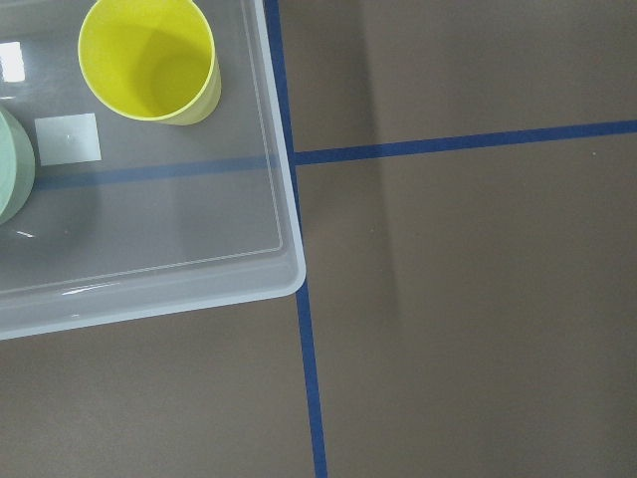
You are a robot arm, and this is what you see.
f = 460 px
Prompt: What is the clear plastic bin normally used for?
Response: Holding or storing things

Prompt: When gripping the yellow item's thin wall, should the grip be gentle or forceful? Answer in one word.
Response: Gentle

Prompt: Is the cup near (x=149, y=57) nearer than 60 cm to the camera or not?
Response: yes

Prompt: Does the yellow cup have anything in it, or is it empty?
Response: The yellow cup looks empty.

